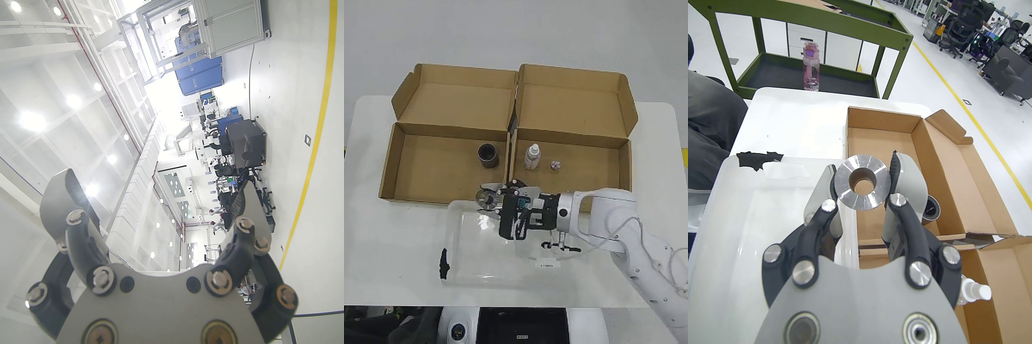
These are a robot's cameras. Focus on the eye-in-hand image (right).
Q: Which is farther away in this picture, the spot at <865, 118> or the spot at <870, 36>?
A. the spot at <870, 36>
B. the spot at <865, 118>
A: A
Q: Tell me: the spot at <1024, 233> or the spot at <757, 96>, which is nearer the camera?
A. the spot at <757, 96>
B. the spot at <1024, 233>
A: A
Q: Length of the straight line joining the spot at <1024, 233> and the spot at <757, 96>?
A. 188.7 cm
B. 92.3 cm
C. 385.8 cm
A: A
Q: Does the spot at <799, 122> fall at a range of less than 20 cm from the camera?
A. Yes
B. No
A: B
